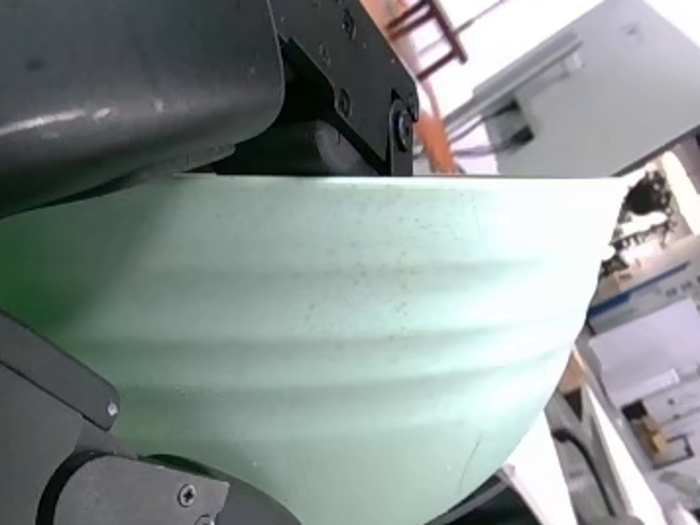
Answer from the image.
Camera distance of the surface at <347, 522>? No need to be exact. Spell it out.
Sixteen centimetres
Camera distance of the surface at <105, 174>? No need to be exact. Spell it out.
Nine centimetres
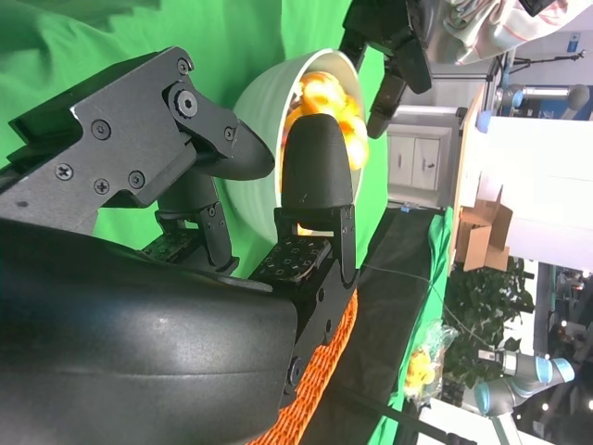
Camera distance of the surface at <528, 184>? No need to be exact. Spell it out.
Two hundred forty-one centimetres
Camera distance of the surface at <510, 170>? No need to be exact. Spell it out.
Two hundred forty-four centimetres
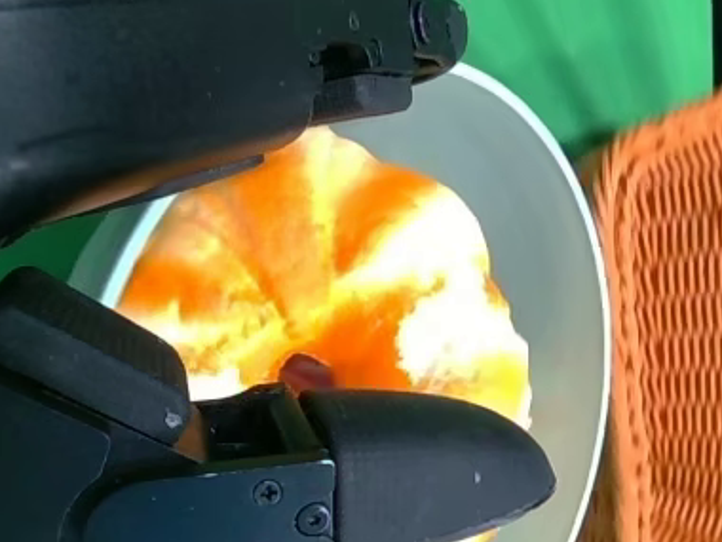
Camera distance of the surface at <648, 177>? No need to be exact. Spell it out.
Forty-three centimetres
Camera distance of the surface at <323, 485>? No need to be exact. Spell it out.
Seven centimetres
